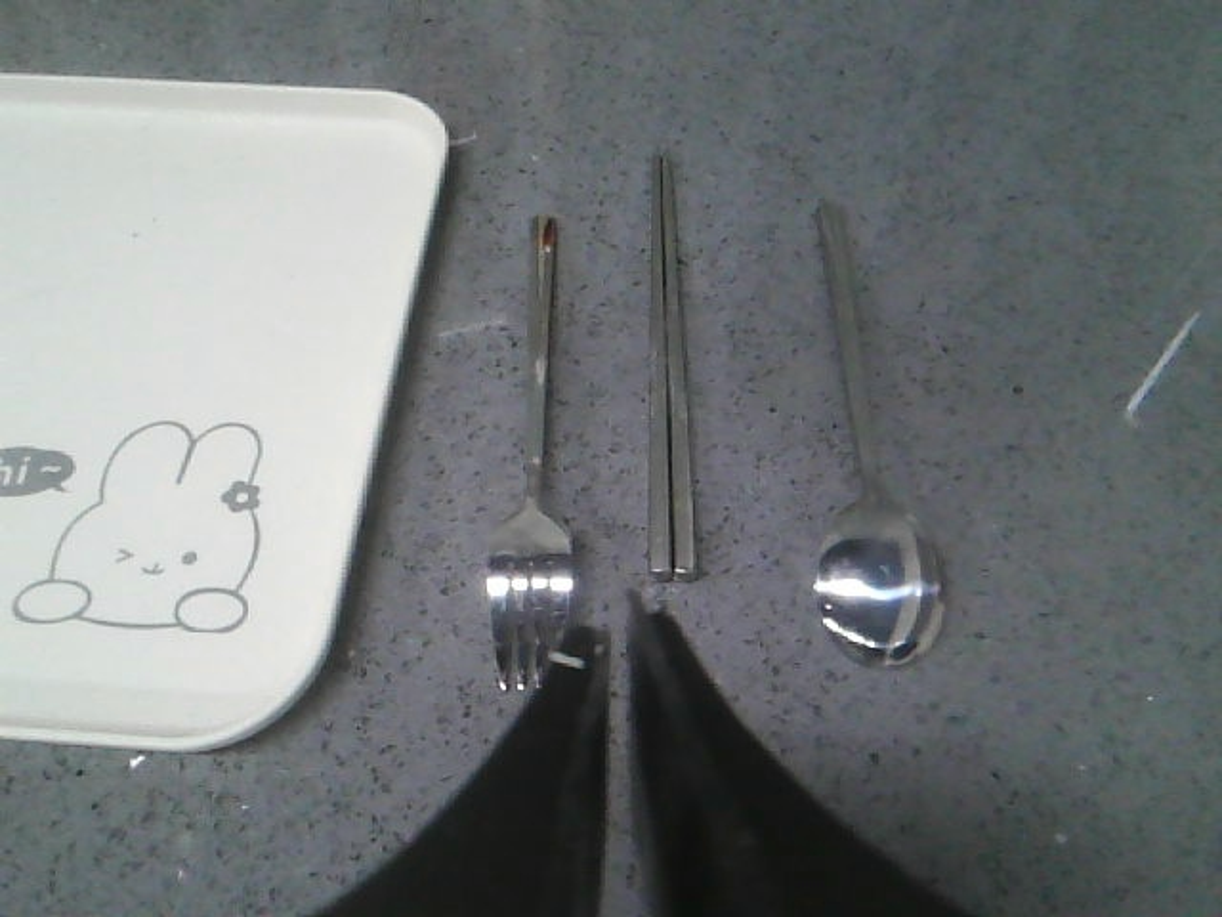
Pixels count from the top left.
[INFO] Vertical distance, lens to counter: 255 millimeters.
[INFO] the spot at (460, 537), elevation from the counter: 0 millimeters.
